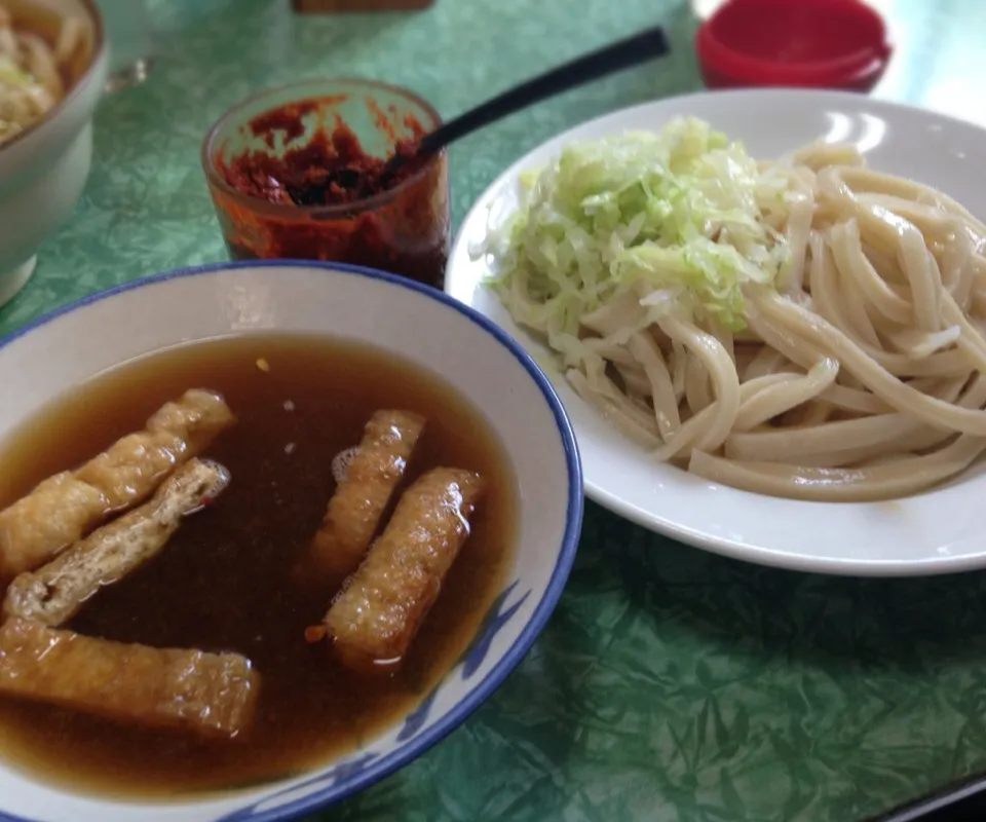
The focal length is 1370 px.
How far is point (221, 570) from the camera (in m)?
0.349
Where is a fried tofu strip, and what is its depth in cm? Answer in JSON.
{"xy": [405, 570], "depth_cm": 33.7}
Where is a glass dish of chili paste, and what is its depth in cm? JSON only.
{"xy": [332, 179], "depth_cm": 41.9}
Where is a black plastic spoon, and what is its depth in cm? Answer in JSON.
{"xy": [541, 89], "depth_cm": 38.9}
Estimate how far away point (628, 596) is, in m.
0.361
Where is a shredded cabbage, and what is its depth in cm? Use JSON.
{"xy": [641, 232], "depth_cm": 41.8}
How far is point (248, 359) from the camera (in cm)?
38.8
